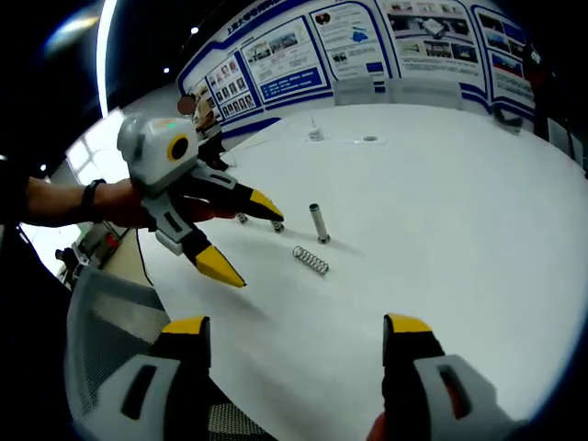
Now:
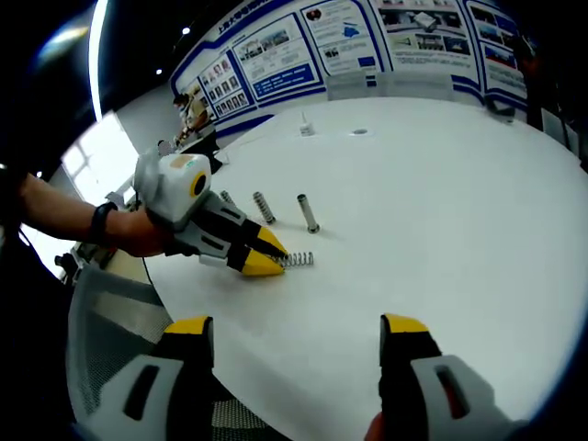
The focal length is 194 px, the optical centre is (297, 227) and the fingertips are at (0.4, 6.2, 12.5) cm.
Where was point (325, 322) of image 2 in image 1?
[334, 331]
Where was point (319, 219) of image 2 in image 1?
[329, 229]
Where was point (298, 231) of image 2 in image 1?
[308, 241]
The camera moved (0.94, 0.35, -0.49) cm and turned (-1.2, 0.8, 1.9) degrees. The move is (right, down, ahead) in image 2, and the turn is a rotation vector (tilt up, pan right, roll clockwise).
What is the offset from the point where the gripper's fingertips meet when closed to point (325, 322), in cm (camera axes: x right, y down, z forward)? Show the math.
In image 1: (334, 331)
Lens distortion: too large to triangulate
Depth by eye ≈ 17.2 cm
Right of the camera ≈ 2.8 cm
Down from the camera ≈ 9.4 cm
From the fingertips = (right, down, depth) − fingertips = (2.8, 9.4, 17.2) − (0.4, 6.2, 12.5) = (2.4, 3.2, 4.7) cm
If I closed now, would that point be between the fingertips? no
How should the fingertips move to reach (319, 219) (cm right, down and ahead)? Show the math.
In image 1: (329, 229)
Lens distortion: small
Without the rotation = (329, 229) rotated by (1.2, -0.8, -1.9) degrees = (326, 224)
Shift in x = 326 − 319 = 7 px, too small to triangulate
Depth by eye ≈ 28.1 cm
Right of the camera = (x − centre x) × depth ÷ focal length = (319 − 297) × 28.1 ÷ 194 = 3.2 cm
Down from the camera = (y − centre y) × depth ÷ focal length = (219 − 227) × 28.1 ÷ 194 = -1.2 cm
From the fingertips = (right, down, depth) − fingertips = (3.2, -1.2, 28.1) − (0.4, 6.2, 12.5) = (2.8, -7.4, 15.6) cm
If I closed now, would that point be between the fingertips? no
